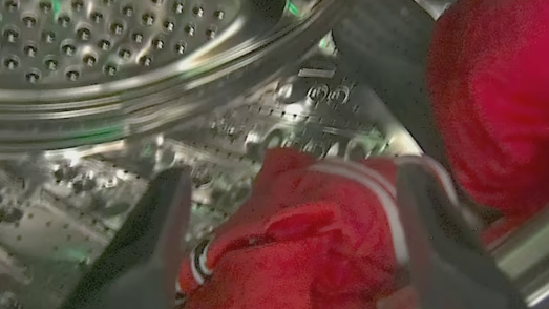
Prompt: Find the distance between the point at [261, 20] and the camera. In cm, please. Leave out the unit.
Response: 38.8

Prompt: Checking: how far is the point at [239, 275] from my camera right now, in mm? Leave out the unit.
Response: 192

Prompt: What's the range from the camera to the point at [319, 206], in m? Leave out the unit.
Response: 0.192

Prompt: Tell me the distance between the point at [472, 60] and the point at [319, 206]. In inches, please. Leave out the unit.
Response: 3.8

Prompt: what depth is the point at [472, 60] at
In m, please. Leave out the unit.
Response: 0.219

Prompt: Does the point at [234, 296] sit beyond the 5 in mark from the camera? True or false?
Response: true

